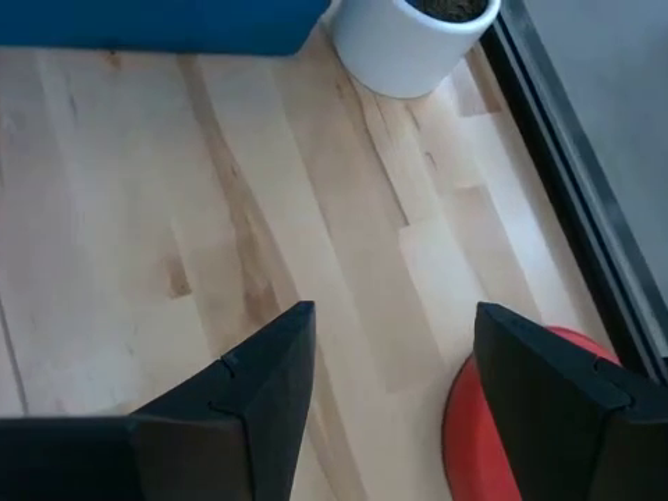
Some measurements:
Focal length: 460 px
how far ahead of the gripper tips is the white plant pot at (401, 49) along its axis 21.7 cm
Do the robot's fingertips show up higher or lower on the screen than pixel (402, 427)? Higher
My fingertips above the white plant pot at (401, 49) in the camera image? No
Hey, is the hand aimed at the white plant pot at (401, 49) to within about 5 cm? No
